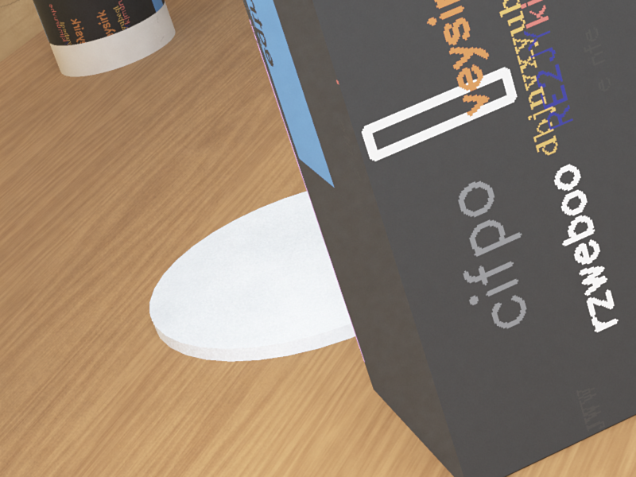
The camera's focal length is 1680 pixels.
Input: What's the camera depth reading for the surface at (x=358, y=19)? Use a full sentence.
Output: The image puts the surface at (x=358, y=19) at a depth of 32 centimetres.
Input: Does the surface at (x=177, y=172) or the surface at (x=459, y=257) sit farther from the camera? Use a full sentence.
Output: Of the surface at (x=177, y=172) and the surface at (x=459, y=257), the one sitting further away is the surface at (x=177, y=172).
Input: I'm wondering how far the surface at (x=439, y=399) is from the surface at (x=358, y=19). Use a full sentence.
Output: The surface at (x=439, y=399) lies at a distance from the surface at (x=358, y=19) of about 8 centimetres.
